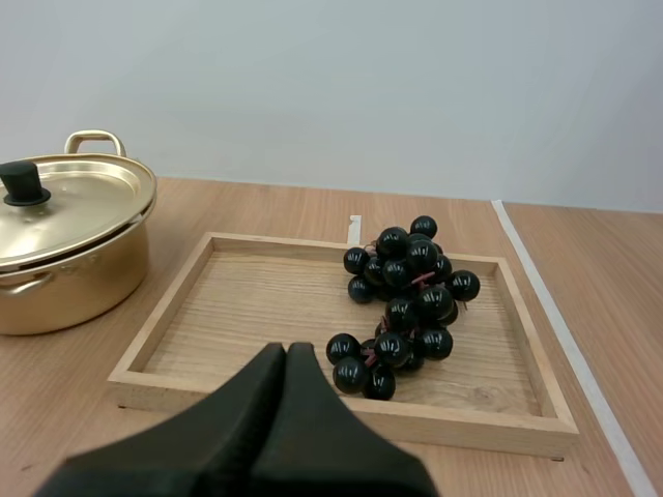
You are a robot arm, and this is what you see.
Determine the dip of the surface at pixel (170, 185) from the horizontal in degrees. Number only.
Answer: 0
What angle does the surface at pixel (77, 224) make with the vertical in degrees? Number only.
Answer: 84
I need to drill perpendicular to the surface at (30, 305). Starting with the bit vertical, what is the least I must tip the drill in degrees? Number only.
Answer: 73
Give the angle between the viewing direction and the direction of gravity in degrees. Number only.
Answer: 55
